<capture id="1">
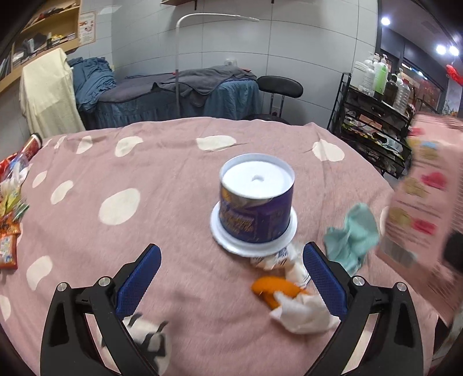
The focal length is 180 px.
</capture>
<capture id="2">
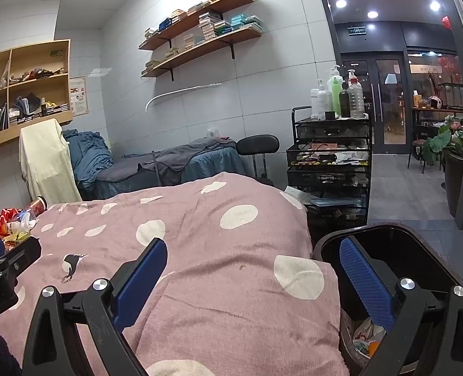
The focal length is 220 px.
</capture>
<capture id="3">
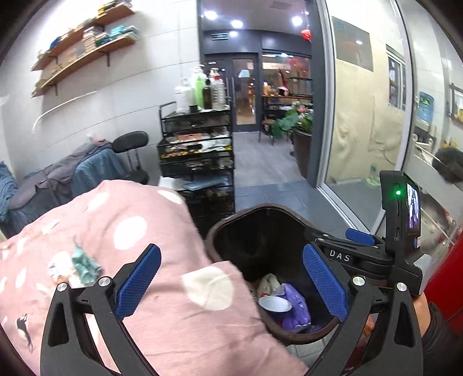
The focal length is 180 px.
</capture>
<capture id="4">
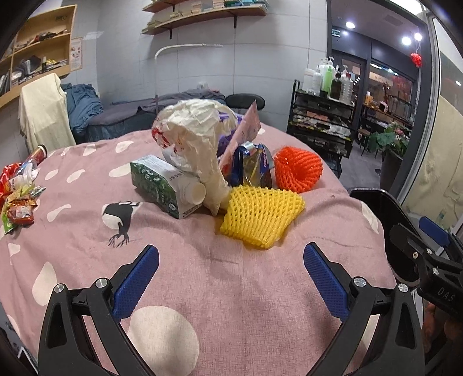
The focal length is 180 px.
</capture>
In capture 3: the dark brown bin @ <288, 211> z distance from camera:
15.5 inches
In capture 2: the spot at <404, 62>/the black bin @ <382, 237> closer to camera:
The black bin @ <382, 237>
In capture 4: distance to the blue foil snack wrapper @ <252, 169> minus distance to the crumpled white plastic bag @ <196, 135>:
4.9 inches
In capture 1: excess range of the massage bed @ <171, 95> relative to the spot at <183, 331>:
24.6 inches
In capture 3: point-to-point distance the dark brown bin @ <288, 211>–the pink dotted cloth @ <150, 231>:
11.6 inches
